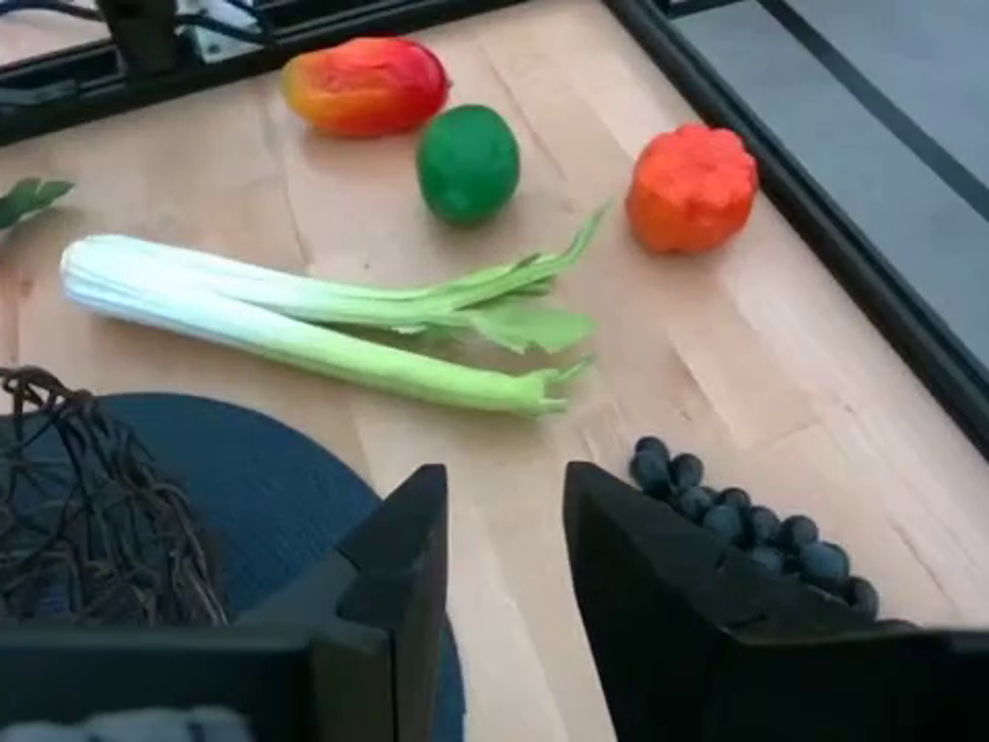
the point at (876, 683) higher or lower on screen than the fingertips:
Lower.
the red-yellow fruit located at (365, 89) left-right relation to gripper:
Left.
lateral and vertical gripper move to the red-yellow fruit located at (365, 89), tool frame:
0.060m to the left, then 0.078m up.
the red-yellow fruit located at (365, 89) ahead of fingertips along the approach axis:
0.392m.
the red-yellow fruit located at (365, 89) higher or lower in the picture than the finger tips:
Higher.
